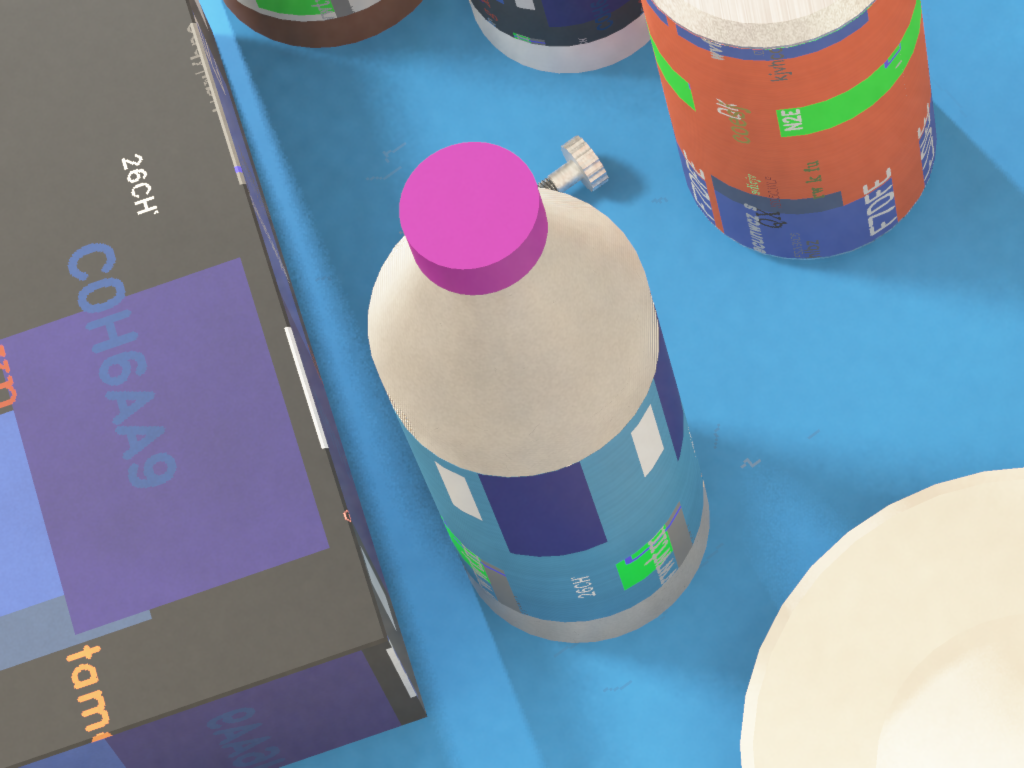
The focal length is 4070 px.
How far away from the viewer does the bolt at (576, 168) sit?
105.2 centimetres
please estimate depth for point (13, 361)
100.2 centimetres
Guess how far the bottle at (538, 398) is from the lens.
88.8 centimetres
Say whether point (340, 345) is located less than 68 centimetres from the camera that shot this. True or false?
false
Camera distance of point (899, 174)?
101.7 centimetres
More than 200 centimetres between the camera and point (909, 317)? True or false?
false
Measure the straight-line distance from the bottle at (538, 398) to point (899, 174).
16.7 centimetres
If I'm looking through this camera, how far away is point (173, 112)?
102.3 centimetres
